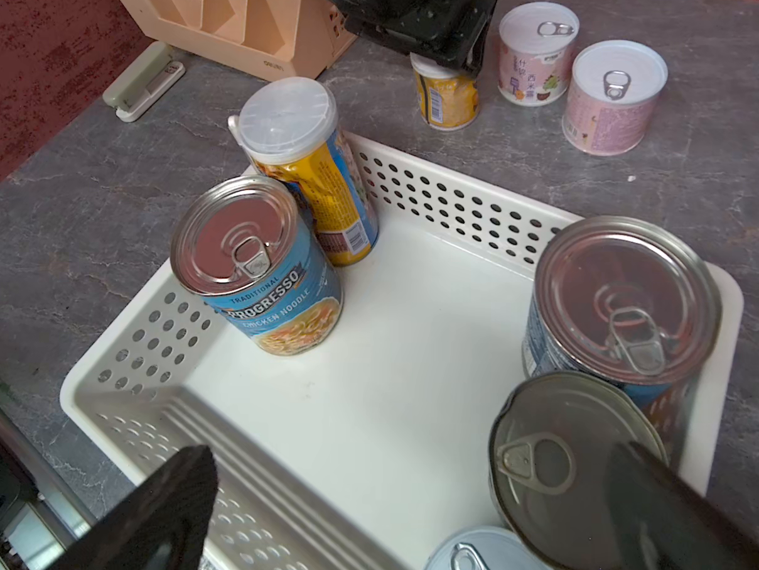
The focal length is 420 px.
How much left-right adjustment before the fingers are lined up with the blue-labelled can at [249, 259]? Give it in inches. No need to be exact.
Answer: About 4 inches to the left, I think.
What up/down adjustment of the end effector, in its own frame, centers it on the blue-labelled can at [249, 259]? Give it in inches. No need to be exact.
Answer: Shift 2 inches down.
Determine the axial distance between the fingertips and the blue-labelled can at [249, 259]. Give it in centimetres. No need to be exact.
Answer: 17 centimetres in the pointing direction.
